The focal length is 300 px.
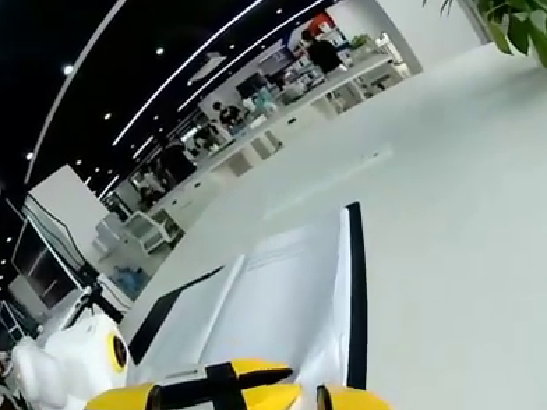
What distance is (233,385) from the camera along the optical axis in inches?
7.43

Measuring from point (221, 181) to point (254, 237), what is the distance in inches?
93.30

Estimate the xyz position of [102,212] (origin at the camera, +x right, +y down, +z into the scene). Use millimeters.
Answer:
(-2762, 32, 4240)

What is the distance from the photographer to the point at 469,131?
371mm

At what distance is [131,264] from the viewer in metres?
3.590

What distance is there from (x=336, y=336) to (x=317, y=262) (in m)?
0.124

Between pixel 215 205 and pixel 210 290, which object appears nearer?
pixel 210 290

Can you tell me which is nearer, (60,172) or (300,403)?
(300,403)

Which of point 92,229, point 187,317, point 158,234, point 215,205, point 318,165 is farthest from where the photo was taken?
point 92,229

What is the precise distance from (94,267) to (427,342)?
4544mm

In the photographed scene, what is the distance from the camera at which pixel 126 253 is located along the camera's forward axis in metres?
3.543

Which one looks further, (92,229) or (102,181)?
(102,181)

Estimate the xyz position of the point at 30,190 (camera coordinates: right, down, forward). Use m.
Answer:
(-3.850, -0.450, 3.570)

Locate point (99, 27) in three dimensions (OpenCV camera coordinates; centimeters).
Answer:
(-166.2, -198.4, 227.9)

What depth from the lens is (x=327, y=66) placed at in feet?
13.925

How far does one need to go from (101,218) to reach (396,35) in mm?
4695

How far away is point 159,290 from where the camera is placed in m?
0.663

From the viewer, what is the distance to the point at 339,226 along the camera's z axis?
380 mm

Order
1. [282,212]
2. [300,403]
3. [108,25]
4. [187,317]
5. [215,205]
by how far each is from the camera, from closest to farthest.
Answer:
1. [300,403]
2. [187,317]
3. [282,212]
4. [215,205]
5. [108,25]

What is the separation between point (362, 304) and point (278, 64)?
17.432 feet

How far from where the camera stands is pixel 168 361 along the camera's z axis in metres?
0.344

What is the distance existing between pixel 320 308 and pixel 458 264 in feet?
0.442

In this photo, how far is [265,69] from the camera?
493.6 cm
